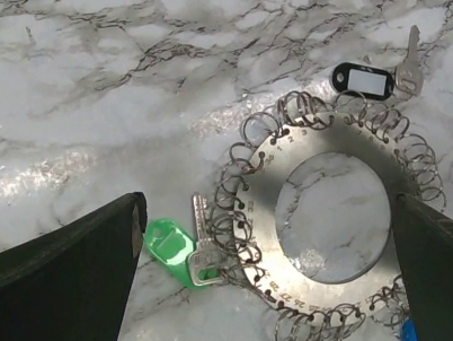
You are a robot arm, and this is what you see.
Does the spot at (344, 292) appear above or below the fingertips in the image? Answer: Below
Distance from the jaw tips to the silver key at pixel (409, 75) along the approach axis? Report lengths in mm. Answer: 170 mm
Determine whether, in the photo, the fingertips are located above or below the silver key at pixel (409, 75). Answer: Below
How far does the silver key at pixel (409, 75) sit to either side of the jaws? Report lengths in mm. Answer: Right: 98 mm
